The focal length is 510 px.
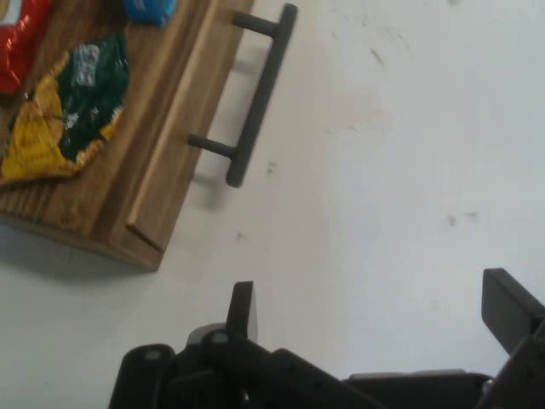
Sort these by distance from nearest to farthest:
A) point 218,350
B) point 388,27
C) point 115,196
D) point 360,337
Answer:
1. point 218,350
2. point 115,196
3. point 360,337
4. point 388,27

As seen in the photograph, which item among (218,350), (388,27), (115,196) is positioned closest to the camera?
(218,350)

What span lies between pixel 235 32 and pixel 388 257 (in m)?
0.267

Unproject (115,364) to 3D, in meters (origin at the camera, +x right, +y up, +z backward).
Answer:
(-0.138, -0.141, -0.455)

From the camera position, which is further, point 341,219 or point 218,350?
point 341,219

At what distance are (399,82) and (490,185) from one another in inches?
5.47

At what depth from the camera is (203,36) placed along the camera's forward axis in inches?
16.32

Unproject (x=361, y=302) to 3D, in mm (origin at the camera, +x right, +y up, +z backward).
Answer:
(81, -90, -470)

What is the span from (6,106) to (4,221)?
0.095 m

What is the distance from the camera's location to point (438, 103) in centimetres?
53.1

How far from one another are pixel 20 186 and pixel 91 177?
0.166ft

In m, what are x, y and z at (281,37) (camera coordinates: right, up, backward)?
(0.008, 0.153, -0.473)

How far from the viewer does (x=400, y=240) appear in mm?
487

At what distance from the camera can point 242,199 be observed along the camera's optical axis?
0.499 m

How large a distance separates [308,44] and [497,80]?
7.85 inches

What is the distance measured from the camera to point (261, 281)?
47.6 centimetres

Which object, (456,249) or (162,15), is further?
(456,249)

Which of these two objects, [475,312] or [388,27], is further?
[388,27]

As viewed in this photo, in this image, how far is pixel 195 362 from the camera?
124 mm

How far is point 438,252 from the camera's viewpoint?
484 mm

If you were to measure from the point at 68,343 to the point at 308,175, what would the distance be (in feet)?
0.881

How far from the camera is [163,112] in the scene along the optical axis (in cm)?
38.9

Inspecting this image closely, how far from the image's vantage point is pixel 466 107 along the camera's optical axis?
52.9 centimetres
